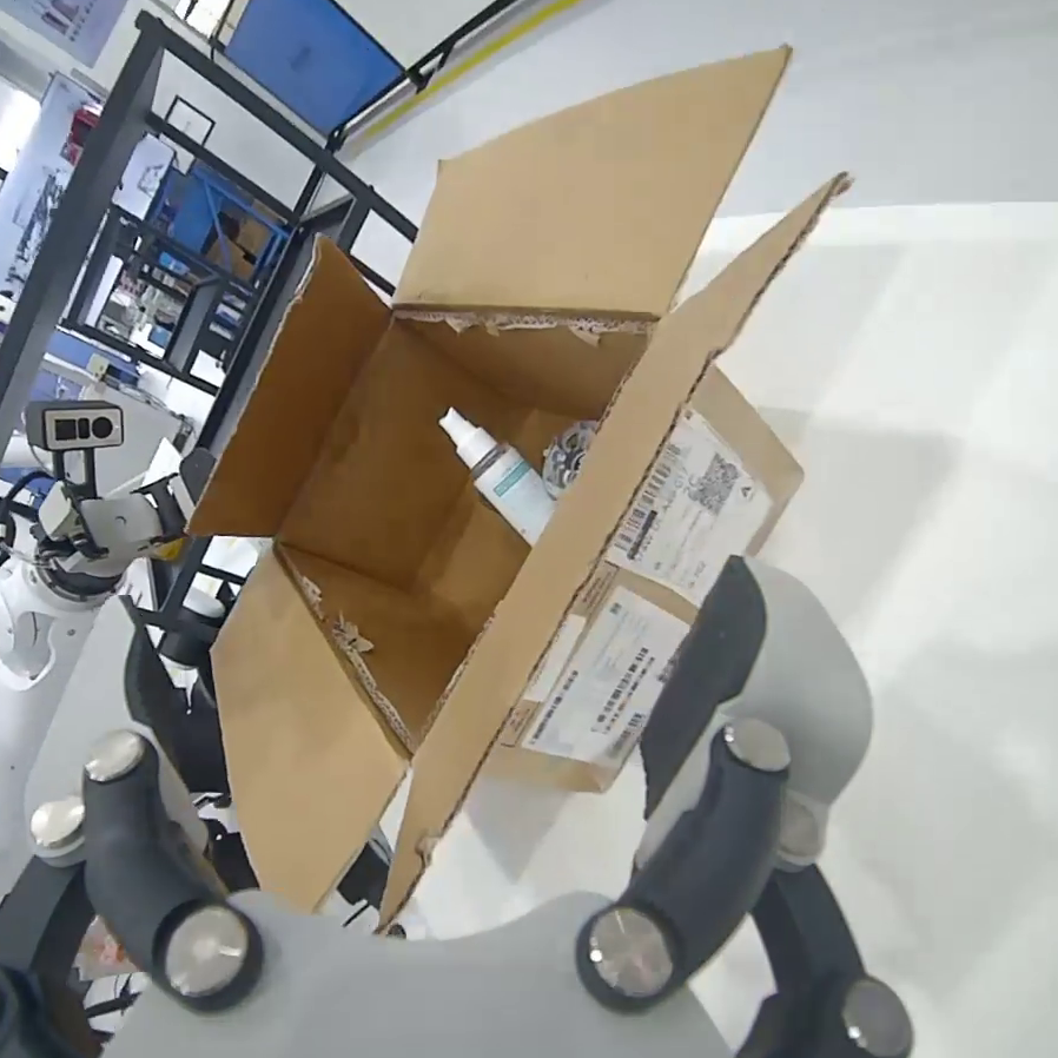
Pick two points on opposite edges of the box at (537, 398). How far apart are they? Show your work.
True size: about 47.5 cm
Endpoints: (249, 852), (755, 55)
Apparent size = sqrt((755 - 249)^2 + (852 - 55)^2) = 944 px
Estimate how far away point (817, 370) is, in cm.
34.4
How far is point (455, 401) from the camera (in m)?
0.54
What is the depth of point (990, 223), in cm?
29.0
